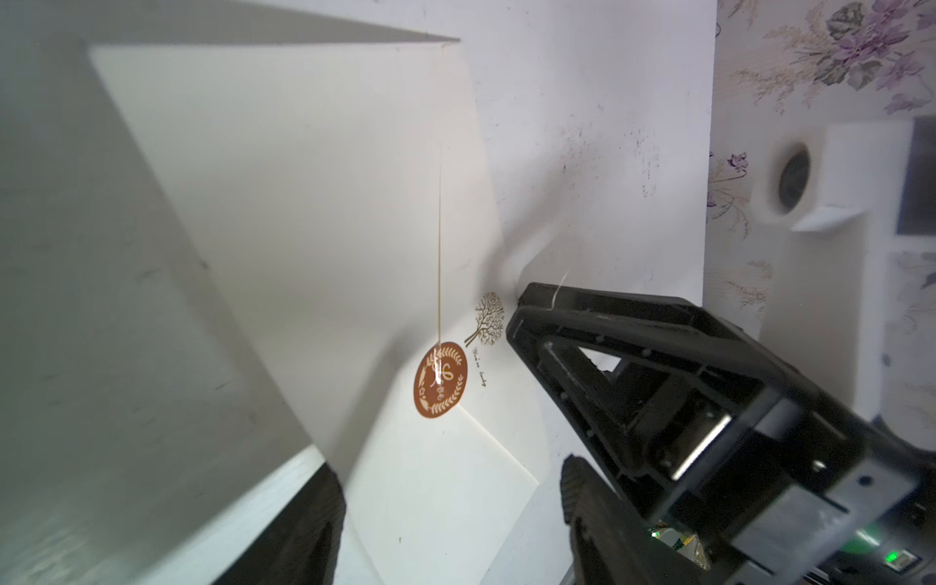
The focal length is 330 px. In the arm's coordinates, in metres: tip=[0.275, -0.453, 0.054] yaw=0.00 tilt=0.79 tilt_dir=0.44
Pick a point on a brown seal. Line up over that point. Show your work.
Brown seal: pixel (440, 380)
Going straight down, the gripper lands at: (393, 418)
Error right in the picture: about 0.022 m
Error up in the picture: about 0.008 m
Picture right, in the arm's axes = (cos(yaw), sin(yaw)) = (cos(0.00), sin(0.00)) = (1.000, 0.000)
Picture up, in the arm's axes = (-sin(yaw), cos(yaw)) = (0.000, 1.000)
Move = error right * picture right + error up * picture up = 0.022 * (1.000, 0.000) + 0.008 * (0.000, 1.000) = (0.022, 0.008) m
Target = tip + move = (0.275, -0.453) + (0.022, 0.008) = (0.297, -0.445) m
Distance to move = sqrt(0.022^2 + 0.008^2) = 0.023 m
Lined up to begin with (within 0.02 m)? 0.023 >= 0.02, so no
